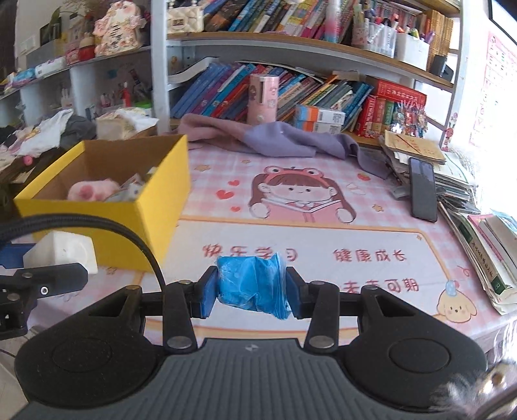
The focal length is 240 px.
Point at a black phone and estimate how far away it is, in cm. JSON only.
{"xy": [424, 202], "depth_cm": 45.1}
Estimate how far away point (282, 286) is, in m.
0.13
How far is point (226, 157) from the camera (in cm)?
61.2
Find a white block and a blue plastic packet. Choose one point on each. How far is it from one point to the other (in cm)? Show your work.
White block: at (60, 248), depth ≈ 12.1 cm
Blue plastic packet: at (252, 283), depth ≈ 12.8 cm
Difference in the image plane ≈ 12.7 cm
Depth difference = 12.8 - 12.1 = 0.7 cm
Distance = sqrt(difference in the image plane^2 + depth difference^2) = sqrt(12.7^2 + 0.7^2) = 12.7 cm
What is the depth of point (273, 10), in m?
0.52
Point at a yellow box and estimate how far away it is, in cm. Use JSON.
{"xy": [151, 216], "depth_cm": 27.6}
